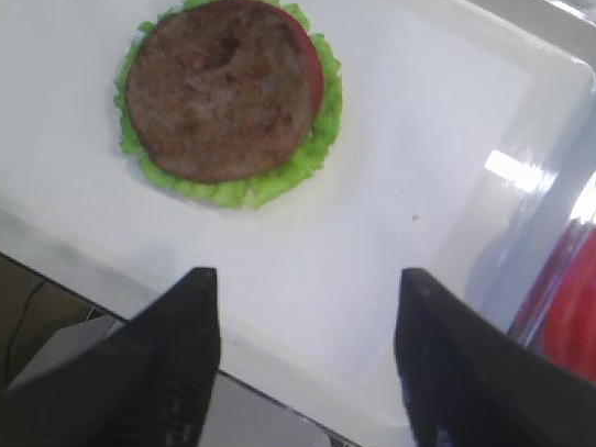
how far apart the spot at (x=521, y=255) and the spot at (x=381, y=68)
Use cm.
~12.9 cm.
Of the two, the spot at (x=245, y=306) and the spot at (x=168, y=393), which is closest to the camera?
The spot at (x=168, y=393).
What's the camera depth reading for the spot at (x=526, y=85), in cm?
~29.7 cm.
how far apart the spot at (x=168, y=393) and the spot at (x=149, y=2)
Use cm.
~27.0 cm.
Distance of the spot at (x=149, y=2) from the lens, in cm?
~30.1 cm.
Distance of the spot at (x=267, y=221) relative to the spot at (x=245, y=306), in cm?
~4.9 cm.
